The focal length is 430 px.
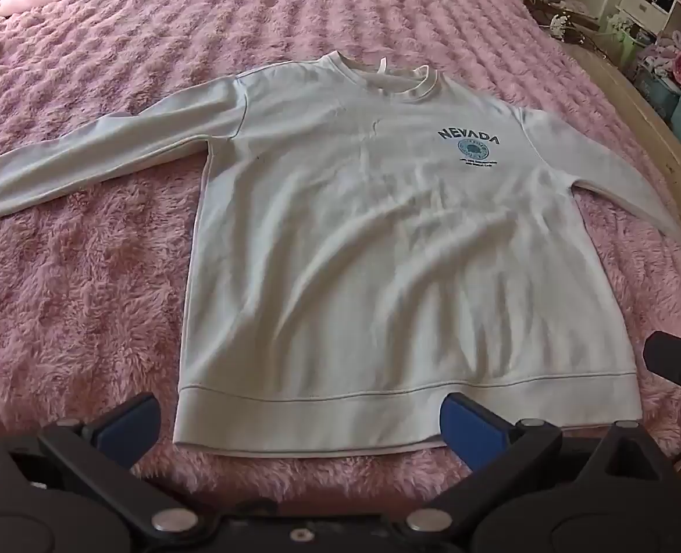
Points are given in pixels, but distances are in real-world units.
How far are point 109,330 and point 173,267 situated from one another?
0.288 feet

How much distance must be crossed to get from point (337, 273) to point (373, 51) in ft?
1.614

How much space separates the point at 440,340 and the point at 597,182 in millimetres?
374

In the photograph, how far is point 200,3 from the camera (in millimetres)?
786

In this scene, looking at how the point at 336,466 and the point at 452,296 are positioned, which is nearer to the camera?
the point at 336,466

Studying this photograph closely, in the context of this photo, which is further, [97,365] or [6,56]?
[6,56]

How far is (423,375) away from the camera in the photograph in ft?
1.178

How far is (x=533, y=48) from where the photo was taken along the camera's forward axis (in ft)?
2.888

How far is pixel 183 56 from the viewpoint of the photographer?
61.8 cm

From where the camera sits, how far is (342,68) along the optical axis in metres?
0.619

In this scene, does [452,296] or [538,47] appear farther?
[538,47]

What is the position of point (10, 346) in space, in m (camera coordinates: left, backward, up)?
(0.298, -0.303, -0.062)

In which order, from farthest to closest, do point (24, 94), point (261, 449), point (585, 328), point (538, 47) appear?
1. point (538, 47)
2. point (24, 94)
3. point (585, 328)
4. point (261, 449)

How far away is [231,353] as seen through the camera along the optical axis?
34.0cm

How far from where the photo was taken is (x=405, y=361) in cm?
36.6

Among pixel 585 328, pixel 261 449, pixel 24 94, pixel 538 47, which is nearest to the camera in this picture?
pixel 261 449

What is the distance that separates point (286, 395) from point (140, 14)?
875 mm

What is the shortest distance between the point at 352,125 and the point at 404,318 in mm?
288

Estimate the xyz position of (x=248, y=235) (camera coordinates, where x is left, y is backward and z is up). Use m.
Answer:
(0.090, -0.415, 0.040)

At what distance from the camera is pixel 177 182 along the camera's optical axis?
18.08 inches

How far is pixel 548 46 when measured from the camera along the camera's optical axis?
93.8 cm

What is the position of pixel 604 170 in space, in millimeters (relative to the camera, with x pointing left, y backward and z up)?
(-413, -565, 166)

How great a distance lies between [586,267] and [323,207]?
0.313 metres
